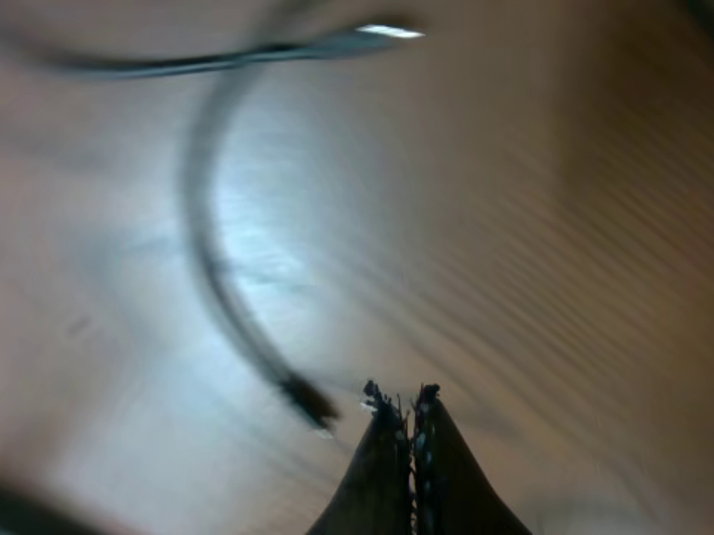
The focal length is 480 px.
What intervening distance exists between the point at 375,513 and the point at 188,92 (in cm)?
16.3

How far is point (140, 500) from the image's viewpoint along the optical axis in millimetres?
265

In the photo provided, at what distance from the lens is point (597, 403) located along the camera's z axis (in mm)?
204

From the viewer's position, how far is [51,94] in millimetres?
184

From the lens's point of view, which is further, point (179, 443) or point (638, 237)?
point (179, 443)

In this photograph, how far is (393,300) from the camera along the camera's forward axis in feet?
0.650

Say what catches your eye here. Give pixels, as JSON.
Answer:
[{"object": "dark cable", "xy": [216, 253]}]

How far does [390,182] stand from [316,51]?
0.168 ft

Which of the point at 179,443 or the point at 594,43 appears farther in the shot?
the point at 179,443

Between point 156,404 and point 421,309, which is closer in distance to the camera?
point 421,309

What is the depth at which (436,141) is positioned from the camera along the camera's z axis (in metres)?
0.171

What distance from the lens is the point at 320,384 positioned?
8.64 inches

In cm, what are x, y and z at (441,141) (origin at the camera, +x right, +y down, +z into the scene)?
(3.0, -4.5, 17.0)

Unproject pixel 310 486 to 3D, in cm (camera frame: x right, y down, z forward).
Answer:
(-2.3, 11.0, 24.5)

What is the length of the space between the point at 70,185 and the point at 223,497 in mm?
168

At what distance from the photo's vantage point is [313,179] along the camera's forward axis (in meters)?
0.182

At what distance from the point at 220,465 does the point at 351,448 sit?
69 millimetres

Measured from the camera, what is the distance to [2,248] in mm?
214
